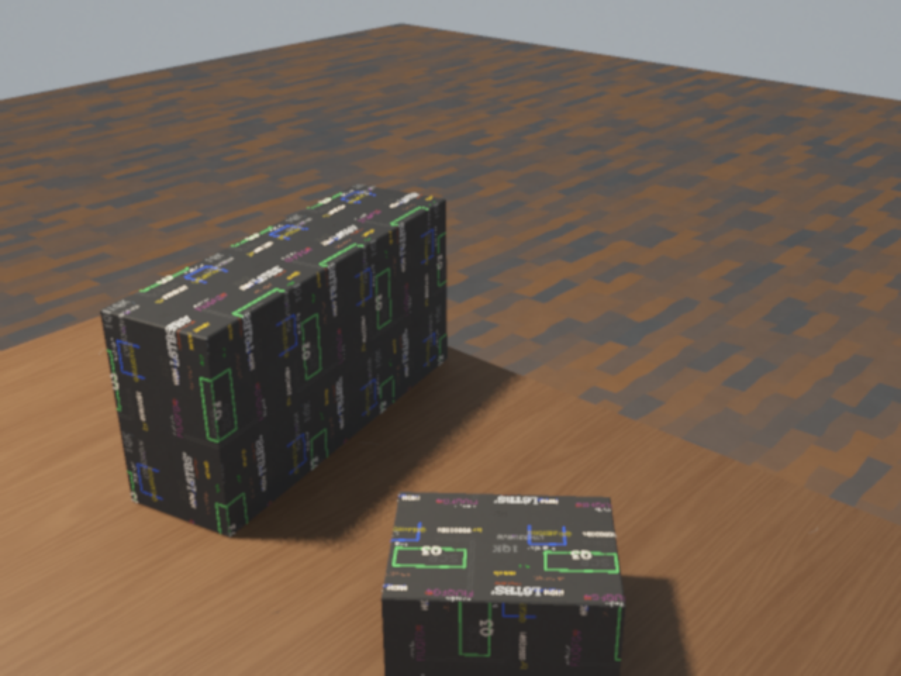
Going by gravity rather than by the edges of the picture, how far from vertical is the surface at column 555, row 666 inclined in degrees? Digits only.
0
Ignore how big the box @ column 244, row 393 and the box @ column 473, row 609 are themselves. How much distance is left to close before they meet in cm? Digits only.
10.2
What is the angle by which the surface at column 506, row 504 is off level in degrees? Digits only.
0
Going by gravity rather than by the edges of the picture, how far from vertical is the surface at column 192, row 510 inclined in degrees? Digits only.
0
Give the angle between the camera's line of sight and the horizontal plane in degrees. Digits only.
26
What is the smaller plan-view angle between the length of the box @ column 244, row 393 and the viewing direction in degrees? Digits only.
29
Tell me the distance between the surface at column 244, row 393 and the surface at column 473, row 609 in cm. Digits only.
19.2
